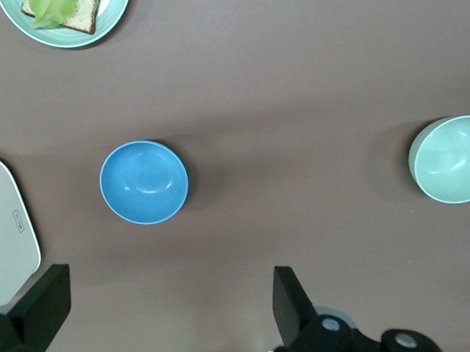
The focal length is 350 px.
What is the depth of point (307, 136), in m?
0.552
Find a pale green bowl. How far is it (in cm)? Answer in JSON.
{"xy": [442, 156], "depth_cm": 54.5}
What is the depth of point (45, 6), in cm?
48.5
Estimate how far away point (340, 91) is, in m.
0.532
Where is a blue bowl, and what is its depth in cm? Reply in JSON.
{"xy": [143, 179], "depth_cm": 56.8}
